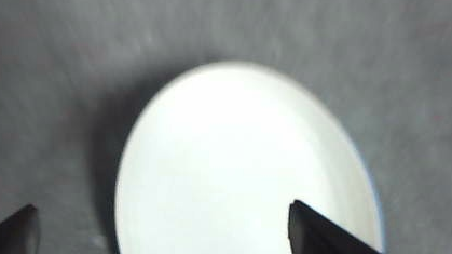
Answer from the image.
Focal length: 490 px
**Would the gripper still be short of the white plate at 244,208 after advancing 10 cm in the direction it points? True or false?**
True

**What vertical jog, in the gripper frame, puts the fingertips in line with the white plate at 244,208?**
The gripper should go 12.1 cm down.

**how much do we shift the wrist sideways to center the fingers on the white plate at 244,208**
Looks like 5.4 cm right.

